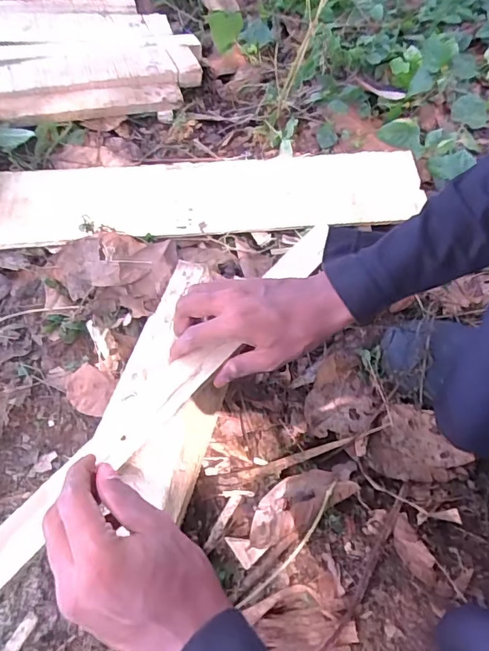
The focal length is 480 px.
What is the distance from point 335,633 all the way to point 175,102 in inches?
25.48

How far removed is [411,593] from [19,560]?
330 millimetres

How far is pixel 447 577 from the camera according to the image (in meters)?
0.453

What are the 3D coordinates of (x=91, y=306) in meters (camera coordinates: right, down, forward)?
(-0.169, -0.021, 0.524)

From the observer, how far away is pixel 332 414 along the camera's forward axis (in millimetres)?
499

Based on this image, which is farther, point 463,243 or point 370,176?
point 370,176

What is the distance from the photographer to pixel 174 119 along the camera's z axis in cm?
66.5

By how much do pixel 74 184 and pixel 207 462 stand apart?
37.5 cm

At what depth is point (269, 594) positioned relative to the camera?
428 mm

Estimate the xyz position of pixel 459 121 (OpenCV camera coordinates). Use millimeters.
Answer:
(283, -269, 633)

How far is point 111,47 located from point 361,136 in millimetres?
379

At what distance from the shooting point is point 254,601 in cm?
42.4

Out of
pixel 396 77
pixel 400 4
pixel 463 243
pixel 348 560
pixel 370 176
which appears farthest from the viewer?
pixel 400 4

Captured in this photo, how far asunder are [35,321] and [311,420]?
0.310 m

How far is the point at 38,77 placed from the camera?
0.620 m

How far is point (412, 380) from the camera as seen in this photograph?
0.498 meters

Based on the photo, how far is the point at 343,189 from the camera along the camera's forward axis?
23.90 inches

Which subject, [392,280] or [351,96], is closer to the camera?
[392,280]

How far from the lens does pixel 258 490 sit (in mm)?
464

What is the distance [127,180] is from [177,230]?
0.103 meters

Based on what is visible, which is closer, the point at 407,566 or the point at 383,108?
the point at 407,566

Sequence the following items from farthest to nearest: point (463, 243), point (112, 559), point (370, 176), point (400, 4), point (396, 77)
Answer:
point (400, 4) > point (396, 77) > point (370, 176) > point (463, 243) > point (112, 559)

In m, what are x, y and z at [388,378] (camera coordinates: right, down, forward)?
(0.147, 0.054, 0.507)
